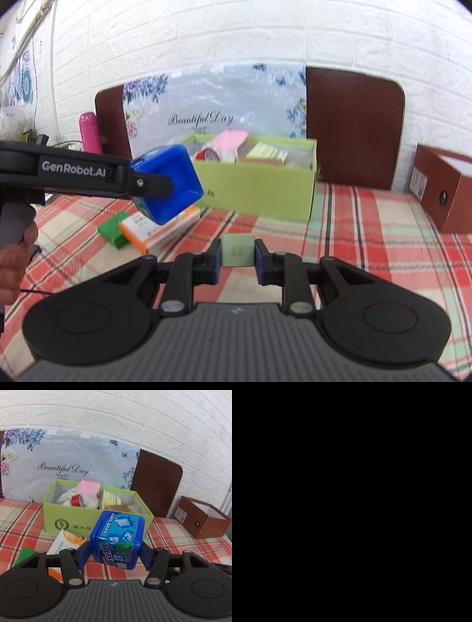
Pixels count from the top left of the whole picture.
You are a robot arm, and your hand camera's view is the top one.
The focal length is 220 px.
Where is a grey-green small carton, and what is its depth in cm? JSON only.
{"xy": [237, 250], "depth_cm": 12.9}
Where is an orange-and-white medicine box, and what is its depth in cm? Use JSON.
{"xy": [165, 231], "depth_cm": 29.2}
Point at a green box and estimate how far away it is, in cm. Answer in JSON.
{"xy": [113, 229], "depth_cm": 29.8}
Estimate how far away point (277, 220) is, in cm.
33.6
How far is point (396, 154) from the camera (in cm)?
36.5
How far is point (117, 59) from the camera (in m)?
0.500
